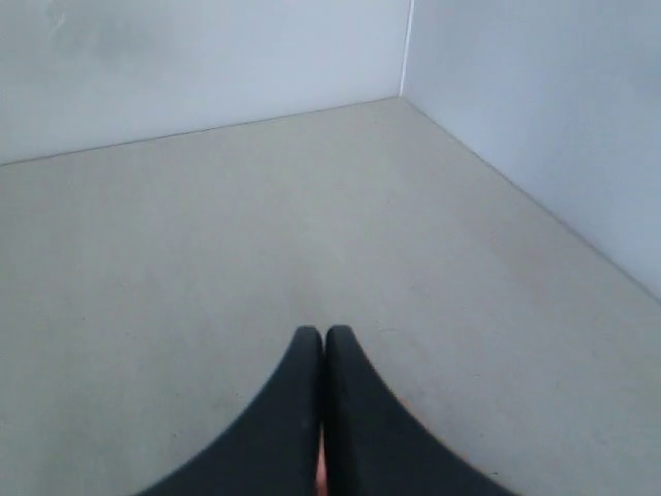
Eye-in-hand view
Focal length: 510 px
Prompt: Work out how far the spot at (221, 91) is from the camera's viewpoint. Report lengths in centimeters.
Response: Around 66.8 centimeters.

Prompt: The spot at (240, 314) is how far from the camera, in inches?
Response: Around 17.3 inches.

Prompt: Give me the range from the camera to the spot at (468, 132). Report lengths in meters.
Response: Around 0.671 meters.

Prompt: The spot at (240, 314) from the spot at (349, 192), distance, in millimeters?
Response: Around 215 millimeters.

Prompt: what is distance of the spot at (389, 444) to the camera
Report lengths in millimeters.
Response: Around 72 millimeters.

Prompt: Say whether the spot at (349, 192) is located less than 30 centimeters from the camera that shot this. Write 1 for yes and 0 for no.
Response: 0

